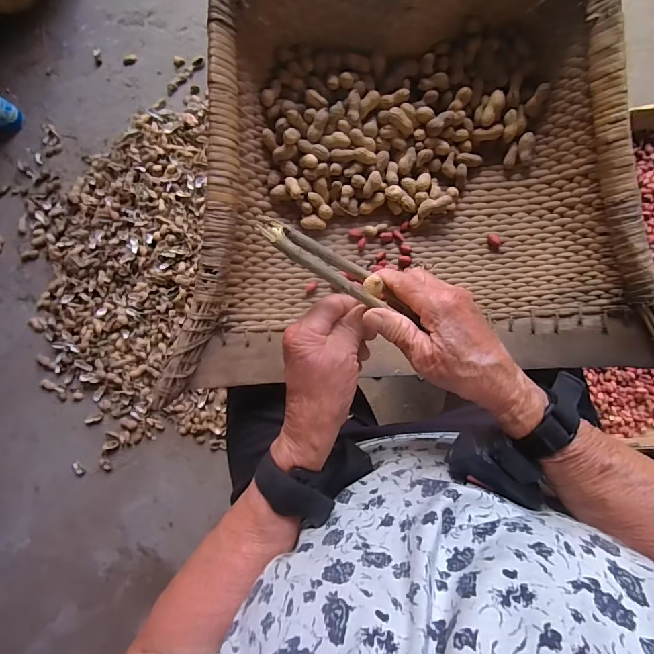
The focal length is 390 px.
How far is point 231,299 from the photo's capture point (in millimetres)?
432

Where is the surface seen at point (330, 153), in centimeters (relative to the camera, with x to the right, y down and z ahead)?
(0.6, -19.8, 43.4)

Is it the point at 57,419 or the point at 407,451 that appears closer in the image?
the point at 407,451

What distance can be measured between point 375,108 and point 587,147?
0.752 feet

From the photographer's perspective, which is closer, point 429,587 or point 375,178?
point 429,587

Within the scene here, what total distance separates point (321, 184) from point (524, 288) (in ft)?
0.86

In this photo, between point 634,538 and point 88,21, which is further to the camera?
point 88,21

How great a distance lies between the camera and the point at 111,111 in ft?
2.89

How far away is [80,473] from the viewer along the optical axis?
2.807 feet

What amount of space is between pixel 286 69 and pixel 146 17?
0.68 metres

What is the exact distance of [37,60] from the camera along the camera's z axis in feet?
3.00

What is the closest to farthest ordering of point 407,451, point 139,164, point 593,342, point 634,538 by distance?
point 634,538, point 407,451, point 593,342, point 139,164

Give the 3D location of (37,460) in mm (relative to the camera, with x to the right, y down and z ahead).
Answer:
(-591, 271, 877)

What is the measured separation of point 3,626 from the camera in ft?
2.90

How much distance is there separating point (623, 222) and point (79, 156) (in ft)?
3.38

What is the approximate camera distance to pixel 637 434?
644 mm

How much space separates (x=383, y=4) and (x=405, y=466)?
0.45m

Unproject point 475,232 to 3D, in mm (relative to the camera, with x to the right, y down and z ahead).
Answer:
(179, -113, 446)

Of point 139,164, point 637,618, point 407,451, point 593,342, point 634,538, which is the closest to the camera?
point 637,618

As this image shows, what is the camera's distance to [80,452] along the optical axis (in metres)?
0.86

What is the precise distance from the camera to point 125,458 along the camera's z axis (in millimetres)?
846

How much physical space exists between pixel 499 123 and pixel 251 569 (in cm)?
48.5

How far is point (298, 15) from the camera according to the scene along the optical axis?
1.381 feet
